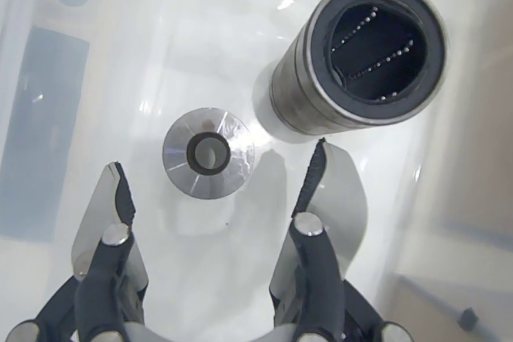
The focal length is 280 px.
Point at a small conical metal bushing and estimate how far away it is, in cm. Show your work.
Position in the image: (208, 151)
Edge pixels: (183, 115), (233, 192)
Apparent size = √((233 - 183)² + (192 - 115)²) = 92 px
Physical size ≈ 3.7 cm
Depth = focal length · physical size / apparent size = 280 · 3.7 / 92 = 11.3 cm
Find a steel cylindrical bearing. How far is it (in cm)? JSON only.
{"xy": [358, 64], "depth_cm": 12.2}
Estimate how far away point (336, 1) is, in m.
0.093
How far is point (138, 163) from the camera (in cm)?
16.5
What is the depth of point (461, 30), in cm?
15.2
